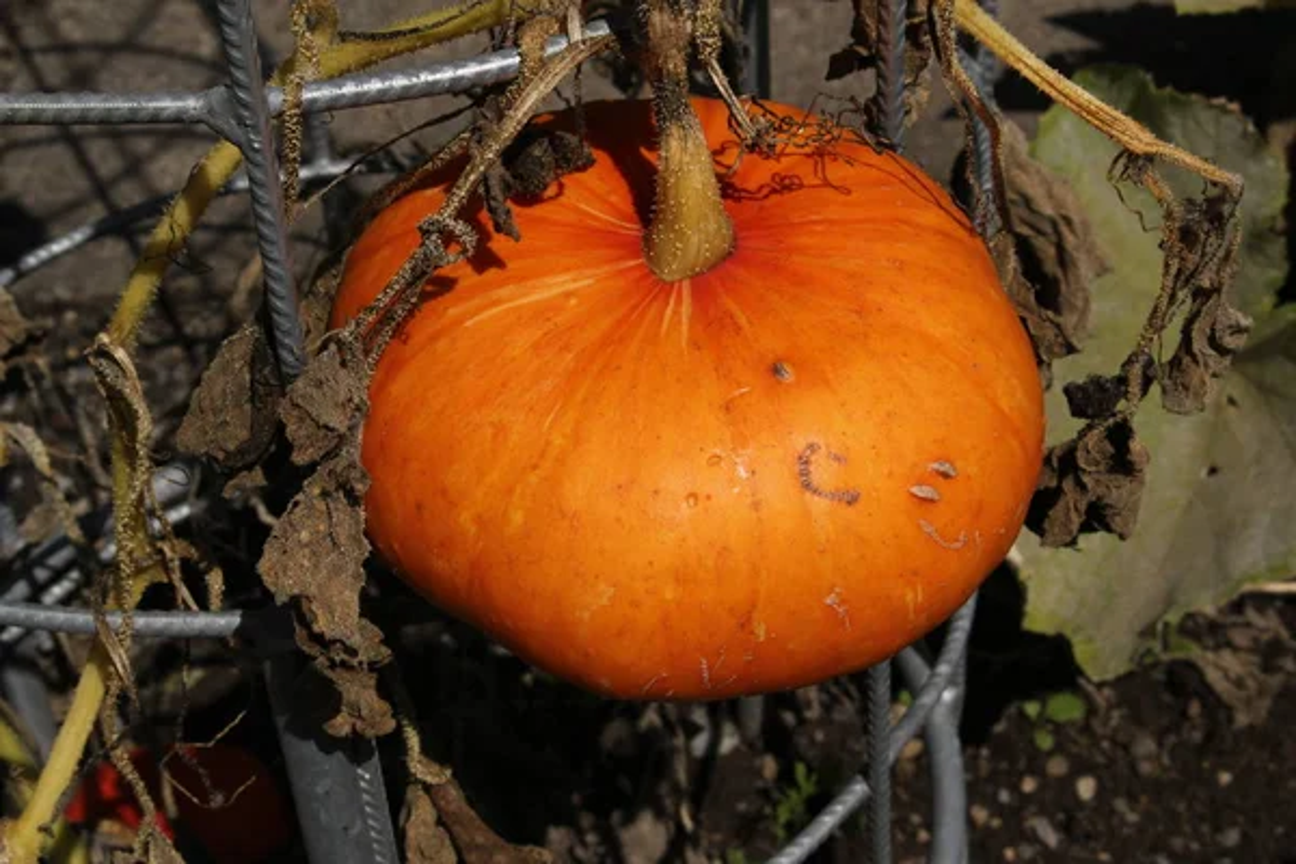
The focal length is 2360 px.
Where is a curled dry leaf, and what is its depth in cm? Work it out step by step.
Position in the image: (331, 590)
Edge pixels: (316, 469), (355, 733)
Apparent span = sqrt((355 - 316)**2 + (733 - 469)**2) = 267 px
Real span ~ 7.6 cm
Distance = focal length * real span / apparent span = 2360 * 7.6 / 267 = 67.2 cm
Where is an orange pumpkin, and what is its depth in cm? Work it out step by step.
Position in the image: (703, 420)
Edge pixels: (366, 439), (1040, 400)
Apparent span = sqrt((1040 - 366)**2 + (439 - 400)**2) = 675 px
Real span ~ 20.0 cm
Distance = focal length * real span / apparent span = 2360 * 20.0 / 675 = 69.9 cm
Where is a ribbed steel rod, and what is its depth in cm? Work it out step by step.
Position in the image: (880, 763)
Edge pixels: (880, 664), (880, 862)
Apparent span = 862 - 664 = 198 px
Real span ~ 7.5 cm
Distance = focal length * real span / apparent span = 2360 * 7.5 / 198 = 89.4 cm
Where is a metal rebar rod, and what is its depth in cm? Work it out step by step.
Position in the image: (936, 679)
Edge pixels: (891, 761), (975, 595)
Apparent span = sqrt((975 - 891)**2 + (761 - 595)**2) = 186 px
Real span ~ 7.3 cm
Distance = focal length * real span / apparent span = 2360 * 7.3 / 186 = 92.6 cm
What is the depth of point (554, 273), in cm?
72.1
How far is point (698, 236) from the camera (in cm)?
71.2
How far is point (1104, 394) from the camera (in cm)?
75.1
